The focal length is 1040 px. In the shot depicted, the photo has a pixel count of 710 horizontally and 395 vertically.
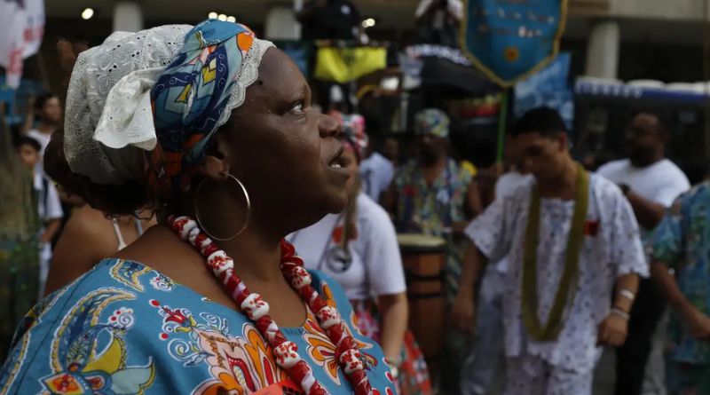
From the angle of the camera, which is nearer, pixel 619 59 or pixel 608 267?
pixel 608 267

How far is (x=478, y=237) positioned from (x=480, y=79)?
3.21m

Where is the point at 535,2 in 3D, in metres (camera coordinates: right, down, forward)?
(1.22, -1.32, 7.05)

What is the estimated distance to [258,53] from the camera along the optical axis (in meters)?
1.91

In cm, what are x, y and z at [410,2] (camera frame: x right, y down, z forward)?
(88, -310, 1656)

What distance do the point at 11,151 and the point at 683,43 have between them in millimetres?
22718

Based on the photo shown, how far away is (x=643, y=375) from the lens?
6.83 meters

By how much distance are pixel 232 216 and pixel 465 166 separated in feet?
22.9

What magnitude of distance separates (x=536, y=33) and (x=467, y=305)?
2351 mm

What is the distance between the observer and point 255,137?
6.20 feet

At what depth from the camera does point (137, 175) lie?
6.29ft

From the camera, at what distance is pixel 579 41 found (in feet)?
79.8

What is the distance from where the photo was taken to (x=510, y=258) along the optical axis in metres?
5.68

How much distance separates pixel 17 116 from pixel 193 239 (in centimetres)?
712

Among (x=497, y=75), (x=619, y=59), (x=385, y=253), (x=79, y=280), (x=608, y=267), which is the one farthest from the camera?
(x=619, y=59)

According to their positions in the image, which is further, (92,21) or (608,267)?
(608,267)

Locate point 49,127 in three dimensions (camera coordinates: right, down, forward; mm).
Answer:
(-2518, -577, 8578)

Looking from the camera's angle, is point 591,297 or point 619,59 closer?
point 591,297

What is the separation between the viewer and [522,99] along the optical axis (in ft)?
26.5

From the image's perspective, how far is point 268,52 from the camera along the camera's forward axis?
6.38ft

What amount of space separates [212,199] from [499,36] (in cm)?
549

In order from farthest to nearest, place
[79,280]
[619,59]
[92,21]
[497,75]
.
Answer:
[619,59] > [497,75] > [92,21] > [79,280]

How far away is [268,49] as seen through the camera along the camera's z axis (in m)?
1.95
